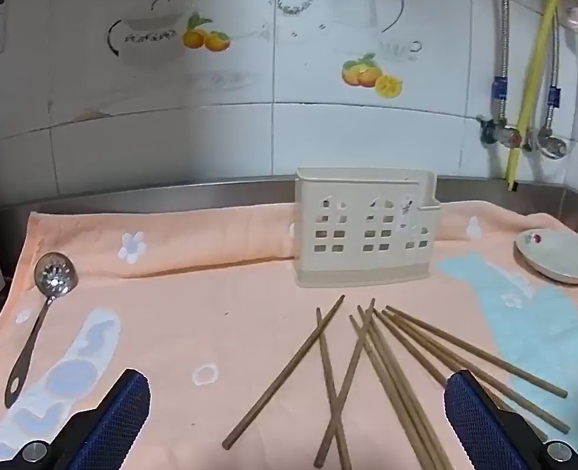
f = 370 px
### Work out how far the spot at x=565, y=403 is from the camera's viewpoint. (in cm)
In camera coordinates, the spot at x=565, y=403 has a depth of 25.6cm.

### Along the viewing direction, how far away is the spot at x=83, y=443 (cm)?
Along the camera's viewing axis, the spot at x=83, y=443 is 6.5cm out.

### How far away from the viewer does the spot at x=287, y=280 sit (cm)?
The distance from the camera to the spot at x=287, y=280 is 48.2cm.

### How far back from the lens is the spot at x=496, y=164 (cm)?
The depth of the spot at x=496, y=164 is 60.8cm.

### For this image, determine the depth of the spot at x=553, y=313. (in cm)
The range from the camera to the spot at x=553, y=313 is 40.2cm.

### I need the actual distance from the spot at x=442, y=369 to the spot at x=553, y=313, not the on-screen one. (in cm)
The segment joining the spot at x=442, y=369 and the spot at x=553, y=313 has a length of 22.8cm.

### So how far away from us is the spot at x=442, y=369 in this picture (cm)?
In this image, the depth of the spot at x=442, y=369 is roughly 32.3cm.

